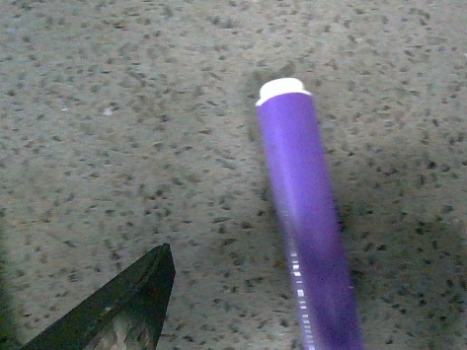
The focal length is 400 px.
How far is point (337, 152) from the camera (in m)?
0.11
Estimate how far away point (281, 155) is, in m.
0.10
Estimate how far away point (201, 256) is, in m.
0.11
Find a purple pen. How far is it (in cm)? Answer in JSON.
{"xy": [291, 139], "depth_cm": 9.7}
